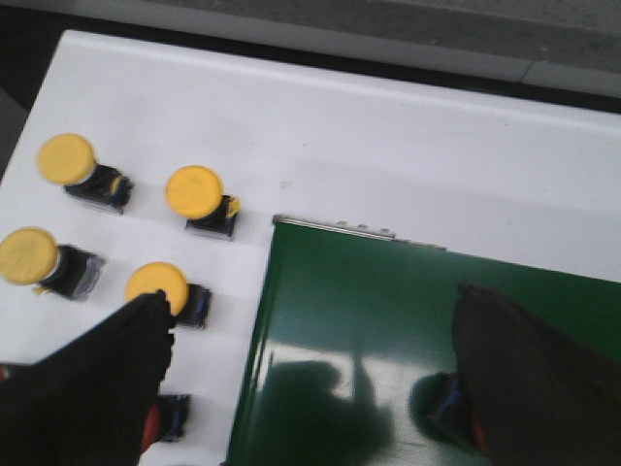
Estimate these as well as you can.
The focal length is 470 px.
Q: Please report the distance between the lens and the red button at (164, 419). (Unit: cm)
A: Estimated at 29.6 centimetres.
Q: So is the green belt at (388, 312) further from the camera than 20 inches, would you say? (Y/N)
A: N
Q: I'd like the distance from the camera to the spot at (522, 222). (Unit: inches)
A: It's 14.8 inches away.
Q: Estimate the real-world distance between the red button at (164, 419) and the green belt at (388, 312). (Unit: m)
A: It comes to 0.153 metres.
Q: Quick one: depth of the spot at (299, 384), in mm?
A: The depth is 277 millimetres.
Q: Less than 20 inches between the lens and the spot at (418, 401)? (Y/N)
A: Y
